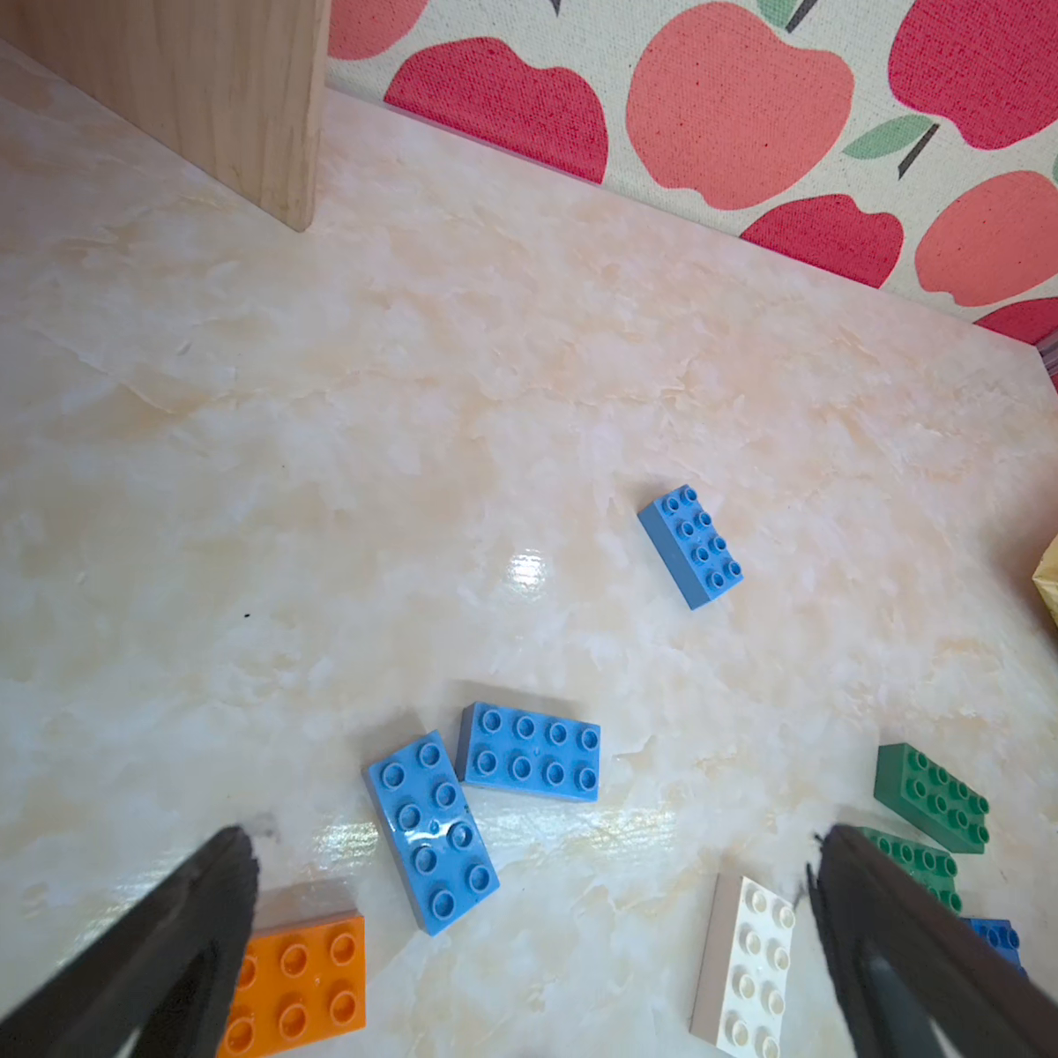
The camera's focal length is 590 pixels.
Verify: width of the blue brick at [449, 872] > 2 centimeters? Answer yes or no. Yes.
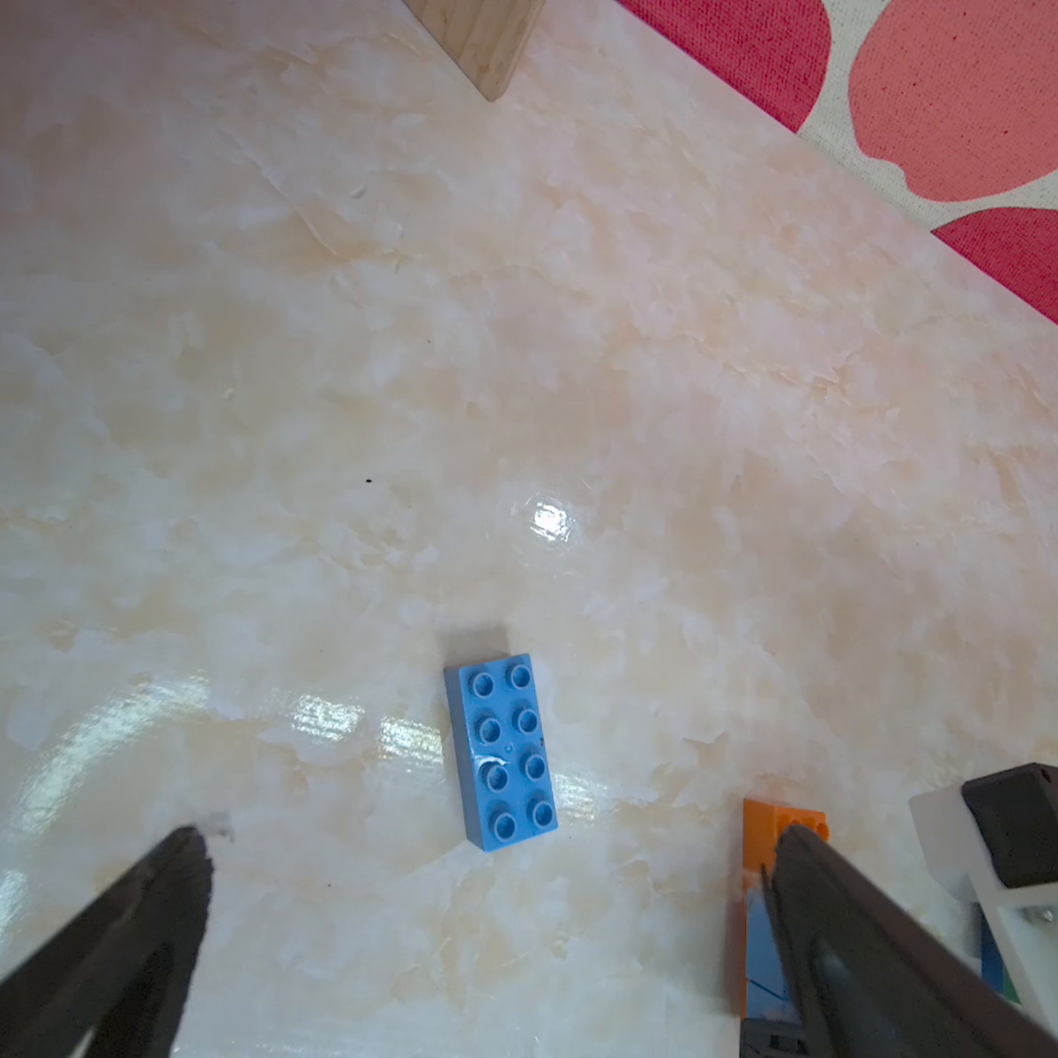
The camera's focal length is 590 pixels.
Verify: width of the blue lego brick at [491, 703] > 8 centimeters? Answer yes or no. No.
